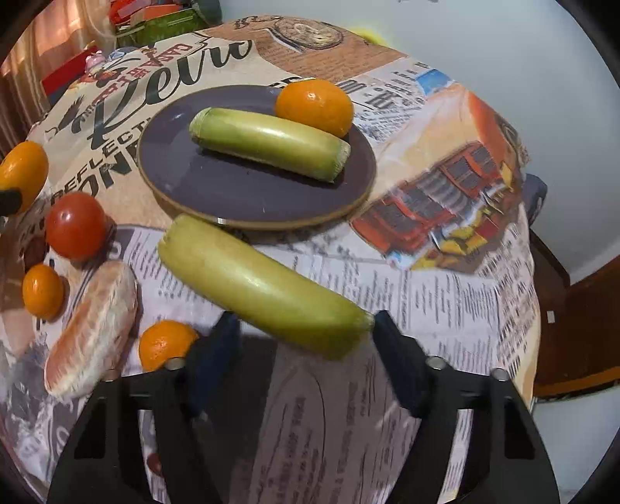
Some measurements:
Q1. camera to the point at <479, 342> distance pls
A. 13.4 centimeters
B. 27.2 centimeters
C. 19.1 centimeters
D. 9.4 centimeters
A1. A. 13.4 centimeters

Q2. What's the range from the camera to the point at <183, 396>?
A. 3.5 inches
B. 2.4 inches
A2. B. 2.4 inches

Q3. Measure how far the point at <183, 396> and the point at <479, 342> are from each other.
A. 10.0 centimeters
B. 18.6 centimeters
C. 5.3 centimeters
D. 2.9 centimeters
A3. B. 18.6 centimeters

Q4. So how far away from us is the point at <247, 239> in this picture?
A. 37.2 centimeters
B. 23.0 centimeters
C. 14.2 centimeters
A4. C. 14.2 centimeters

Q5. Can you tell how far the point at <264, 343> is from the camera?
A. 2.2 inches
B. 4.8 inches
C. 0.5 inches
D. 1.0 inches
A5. B. 4.8 inches

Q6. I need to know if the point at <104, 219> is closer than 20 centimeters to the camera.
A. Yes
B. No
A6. A. Yes

